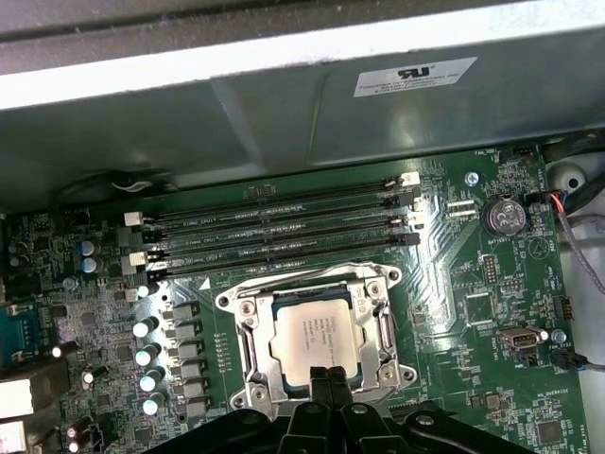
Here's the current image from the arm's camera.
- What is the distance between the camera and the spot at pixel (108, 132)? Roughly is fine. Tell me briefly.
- About 5 inches.
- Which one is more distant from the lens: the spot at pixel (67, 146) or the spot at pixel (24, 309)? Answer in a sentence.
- It's the spot at pixel (24, 309).
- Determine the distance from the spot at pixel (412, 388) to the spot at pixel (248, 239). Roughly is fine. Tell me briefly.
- About 5 inches.
